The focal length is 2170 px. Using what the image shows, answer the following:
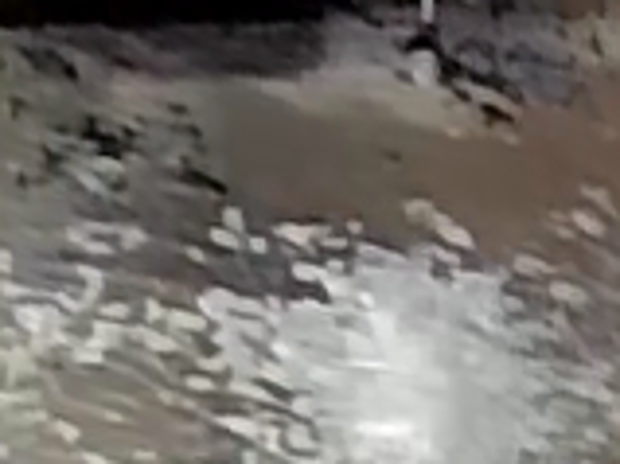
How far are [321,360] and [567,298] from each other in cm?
3.9

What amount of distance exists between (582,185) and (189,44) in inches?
3.02

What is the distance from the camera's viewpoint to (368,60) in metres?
0.370

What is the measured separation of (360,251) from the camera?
330mm

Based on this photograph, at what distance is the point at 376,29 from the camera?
373 millimetres

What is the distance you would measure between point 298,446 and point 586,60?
100mm

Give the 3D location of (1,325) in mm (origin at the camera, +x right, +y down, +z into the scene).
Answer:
(-45, 14, 322)

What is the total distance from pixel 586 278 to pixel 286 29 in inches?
3.16

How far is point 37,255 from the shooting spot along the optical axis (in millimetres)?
332

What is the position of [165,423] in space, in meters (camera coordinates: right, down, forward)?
(-0.020, 0.027, 0.306)

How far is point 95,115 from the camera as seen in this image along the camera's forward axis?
357 millimetres

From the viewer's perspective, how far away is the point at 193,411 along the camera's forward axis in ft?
1.010

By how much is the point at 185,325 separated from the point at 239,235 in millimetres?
21

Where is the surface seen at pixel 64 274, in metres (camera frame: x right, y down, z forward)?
(-0.037, 0.006, 0.330)

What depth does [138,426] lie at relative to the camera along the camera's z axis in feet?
1.005

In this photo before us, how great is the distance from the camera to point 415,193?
33.7 centimetres

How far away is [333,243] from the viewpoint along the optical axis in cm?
33.2
